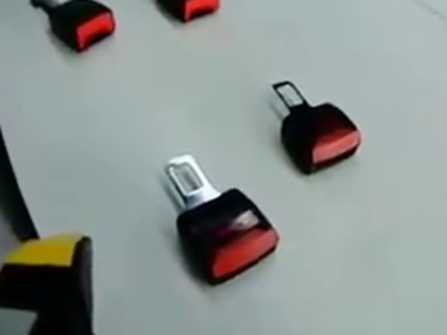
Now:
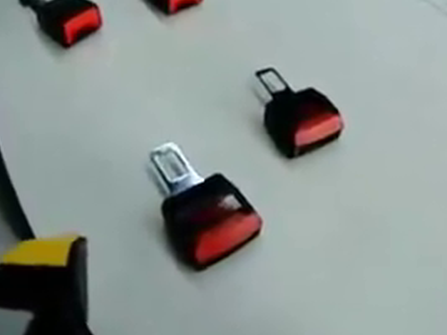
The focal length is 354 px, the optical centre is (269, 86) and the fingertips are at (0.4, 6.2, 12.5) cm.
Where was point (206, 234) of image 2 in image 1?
[222, 250]
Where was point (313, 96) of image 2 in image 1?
[331, 111]
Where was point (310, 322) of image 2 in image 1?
out of view
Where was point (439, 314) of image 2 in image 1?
[445, 327]
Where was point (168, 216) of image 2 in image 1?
[183, 231]
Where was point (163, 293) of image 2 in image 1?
[176, 308]
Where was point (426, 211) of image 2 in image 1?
[438, 227]
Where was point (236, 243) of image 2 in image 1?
[253, 259]
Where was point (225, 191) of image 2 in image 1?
[242, 207]
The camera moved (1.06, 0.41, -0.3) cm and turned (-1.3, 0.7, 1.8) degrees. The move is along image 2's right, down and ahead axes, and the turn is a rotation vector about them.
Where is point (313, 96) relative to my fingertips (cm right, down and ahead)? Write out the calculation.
In image 1: (331, 111)
Lens distortion: small
Corrected for the turn = (331, 111) rotated by (1.3, -0.7, -1.8) degrees = (327, 101)
Parallax in x = 327 - 313 = 14 px
Pixels from centre = 327 - 269 = 58 px
Depth = (focal length * move right - pixels from centre * move ahead) / parallax = (354 * 1.06 - 58 * (-0.3)) / 14 = (375.24 - (-17.4)) / 14 = 392.64 / 14 = 28.0 cm
Right of the camera = (x - centre x) * depth / focal length = (313 - 269) * 28.0 / 354 = 3.5 cm
Down from the camera = (y - centre y) * depth / focal length = (96 - 86) * 28.0 / 354 = 0.8 cm
From the fingertips = (right, down, depth) - fingertips = (3.5, 0.8, 28.0) - (0.4, 6.2, 12.5) = (3.1, -5.4, 15.5) cm
Would the fingertips close on that exact spot? no
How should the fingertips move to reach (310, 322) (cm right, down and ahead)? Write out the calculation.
In image 1: out of view, so can't triangulate
Depth by eye ≈ 17.6 cm
Right of the camera ≈ 2.4 cm
Down from the camera ≈ 14.0 cm
From the fingertips = (right, down, depth) - fingertips = (2.4, 14.0, 17.6) - (0.4, 6.2, 12.5) = (2.0, 7.8, 5.1) cm
Would the fingertips close on that exact spot? no
